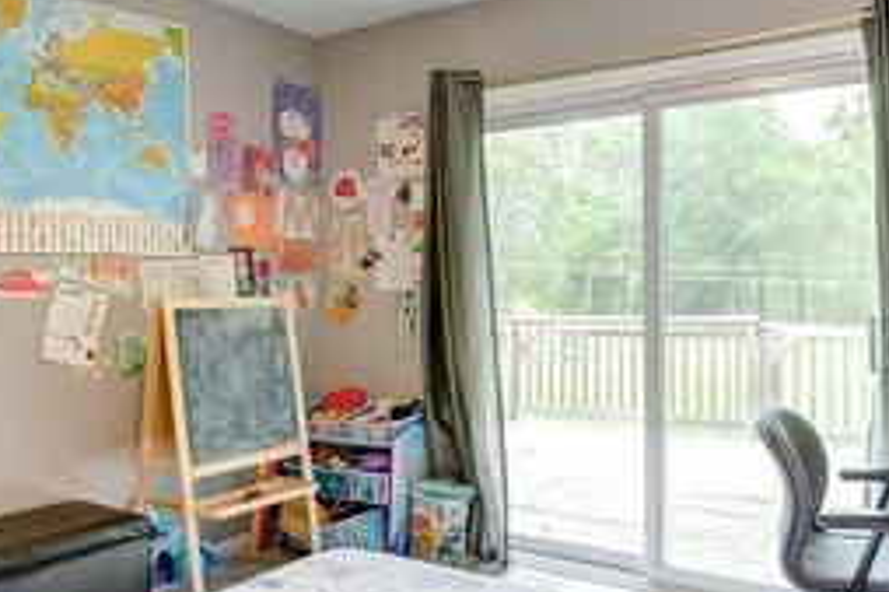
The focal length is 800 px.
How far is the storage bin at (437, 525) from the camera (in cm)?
344.3
